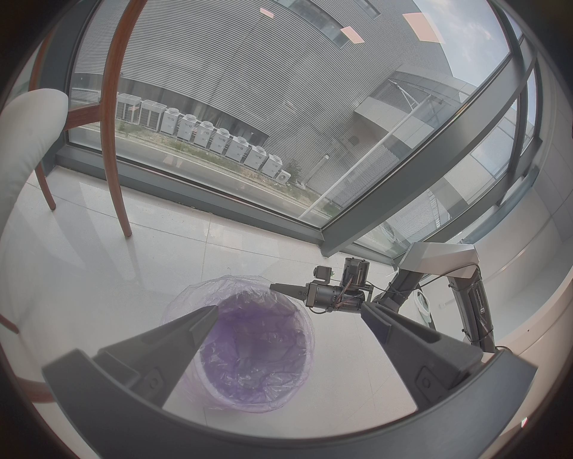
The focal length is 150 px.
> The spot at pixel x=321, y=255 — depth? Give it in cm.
The spot at pixel x=321, y=255 sits about 89 centimetres away.
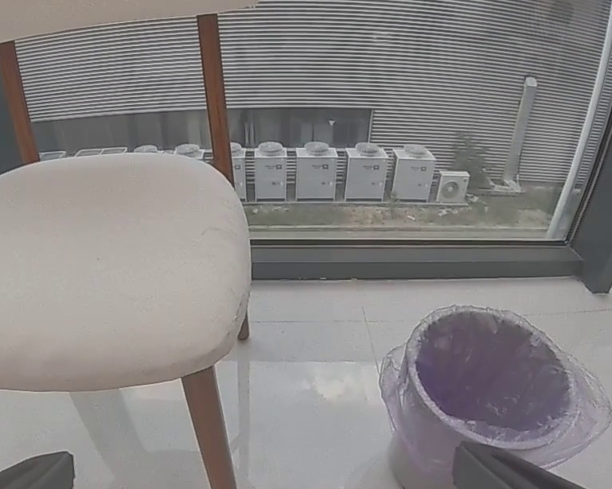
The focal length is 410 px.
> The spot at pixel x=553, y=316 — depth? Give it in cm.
The spot at pixel x=553, y=316 sits about 90 centimetres away.
